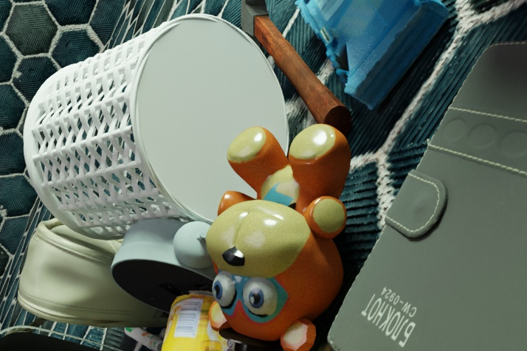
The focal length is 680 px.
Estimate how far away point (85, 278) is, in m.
0.707
